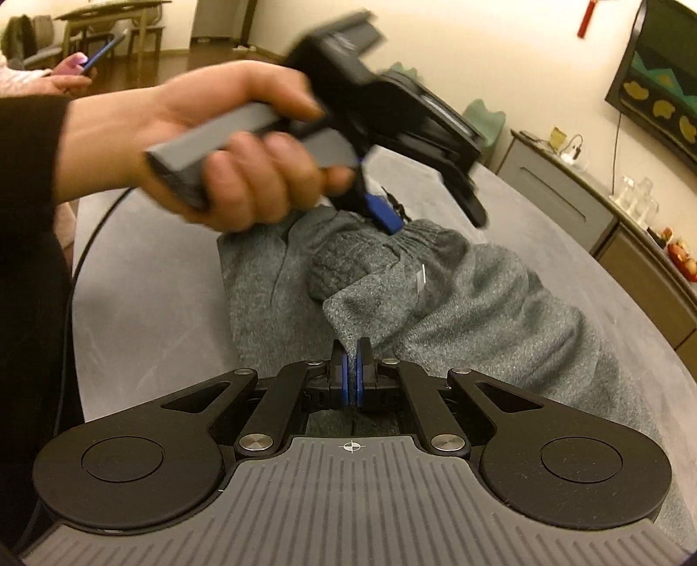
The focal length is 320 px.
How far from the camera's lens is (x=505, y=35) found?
4.128 feet

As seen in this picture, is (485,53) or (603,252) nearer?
(603,252)

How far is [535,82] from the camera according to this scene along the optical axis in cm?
125.0

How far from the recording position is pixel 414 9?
1602 millimetres

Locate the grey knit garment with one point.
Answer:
(458, 295)

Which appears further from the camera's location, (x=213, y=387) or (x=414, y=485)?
(x=213, y=387)

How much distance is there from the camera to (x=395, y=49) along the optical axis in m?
1.83

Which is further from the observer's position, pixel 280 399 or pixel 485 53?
pixel 485 53

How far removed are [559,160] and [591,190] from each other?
0.645 ft

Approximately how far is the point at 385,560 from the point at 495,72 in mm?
1968

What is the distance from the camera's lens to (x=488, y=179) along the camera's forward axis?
0.44 meters

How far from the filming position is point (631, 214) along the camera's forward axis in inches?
36.31

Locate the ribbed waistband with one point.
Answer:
(349,261)

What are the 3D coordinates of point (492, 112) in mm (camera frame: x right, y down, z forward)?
(748, -932, 1504)

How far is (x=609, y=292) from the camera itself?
0.32 m

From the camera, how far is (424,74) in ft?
5.74

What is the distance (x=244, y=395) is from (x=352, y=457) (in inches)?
1.46

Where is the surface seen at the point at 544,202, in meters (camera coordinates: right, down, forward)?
(0.764, -0.321, 1.136)

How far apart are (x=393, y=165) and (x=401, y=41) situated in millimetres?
2083
